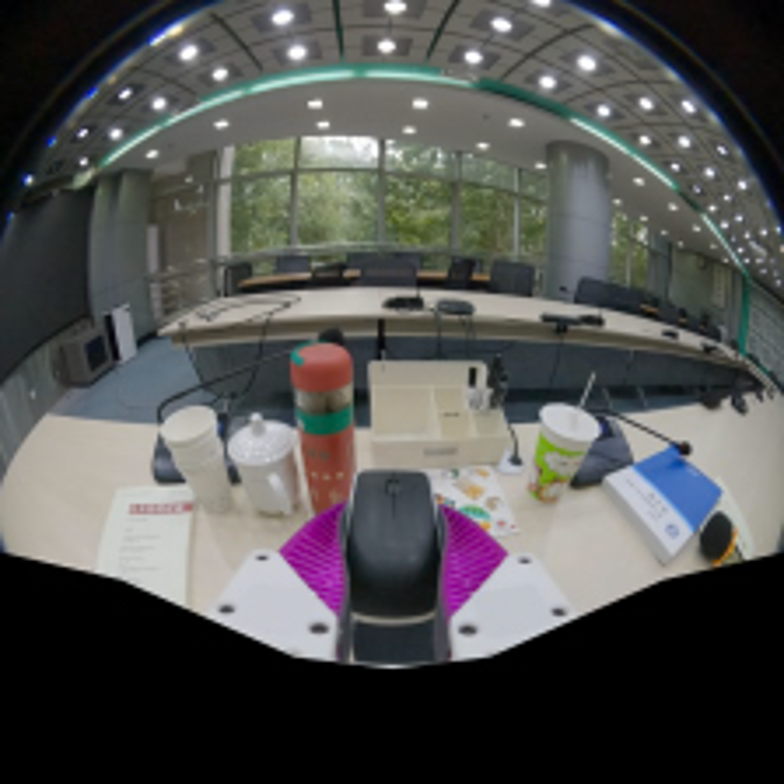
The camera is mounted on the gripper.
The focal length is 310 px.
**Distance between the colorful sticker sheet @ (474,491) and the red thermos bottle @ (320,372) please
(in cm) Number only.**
29.2

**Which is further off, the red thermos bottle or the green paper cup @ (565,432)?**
green paper cup

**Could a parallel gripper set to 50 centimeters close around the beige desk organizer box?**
yep

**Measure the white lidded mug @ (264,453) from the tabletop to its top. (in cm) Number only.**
13.0

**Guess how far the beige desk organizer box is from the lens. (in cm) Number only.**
50.3

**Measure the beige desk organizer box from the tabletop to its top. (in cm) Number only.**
11.7

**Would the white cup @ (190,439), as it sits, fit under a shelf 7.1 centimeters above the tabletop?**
nope

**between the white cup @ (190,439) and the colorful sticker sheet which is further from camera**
colorful sticker sheet

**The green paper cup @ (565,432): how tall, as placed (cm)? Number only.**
13.7

